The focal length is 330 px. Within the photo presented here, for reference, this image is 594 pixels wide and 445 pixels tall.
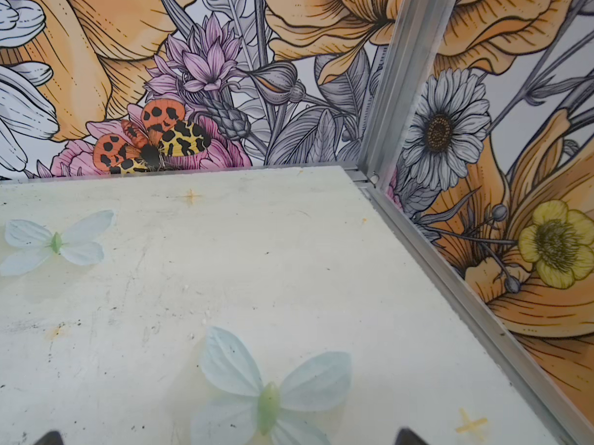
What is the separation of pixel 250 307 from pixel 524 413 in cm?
18.7

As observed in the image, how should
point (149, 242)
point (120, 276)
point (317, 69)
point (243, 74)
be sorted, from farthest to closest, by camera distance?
point (317, 69) > point (243, 74) > point (149, 242) > point (120, 276)

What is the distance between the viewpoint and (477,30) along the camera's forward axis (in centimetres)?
38.4

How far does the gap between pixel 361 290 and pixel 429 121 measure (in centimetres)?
24.4

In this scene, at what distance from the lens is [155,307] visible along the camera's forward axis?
237mm

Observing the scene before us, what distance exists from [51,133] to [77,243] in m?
0.175

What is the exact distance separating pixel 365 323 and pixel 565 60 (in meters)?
0.240

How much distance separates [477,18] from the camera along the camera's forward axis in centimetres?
38.4

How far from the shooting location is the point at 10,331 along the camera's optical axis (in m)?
0.196

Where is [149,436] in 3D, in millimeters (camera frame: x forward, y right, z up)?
(166, -85, -117)

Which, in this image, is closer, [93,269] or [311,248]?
[93,269]

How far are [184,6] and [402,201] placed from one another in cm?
35.0

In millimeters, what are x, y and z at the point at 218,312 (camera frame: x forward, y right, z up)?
(245, -62, -67)

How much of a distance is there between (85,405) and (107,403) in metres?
0.013

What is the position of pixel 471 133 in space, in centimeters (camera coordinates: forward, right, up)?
(39.1, 16.9, 8.1)

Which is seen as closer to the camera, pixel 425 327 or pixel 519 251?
pixel 425 327

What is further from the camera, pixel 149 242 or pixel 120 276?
pixel 149 242

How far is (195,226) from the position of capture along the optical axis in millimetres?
324

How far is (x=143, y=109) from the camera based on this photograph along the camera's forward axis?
38.7 centimetres

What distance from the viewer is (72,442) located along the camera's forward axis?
0.154m

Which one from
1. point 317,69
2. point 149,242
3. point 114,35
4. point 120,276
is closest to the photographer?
point 120,276

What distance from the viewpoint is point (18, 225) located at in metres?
0.281

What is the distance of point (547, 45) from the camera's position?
1.066 ft
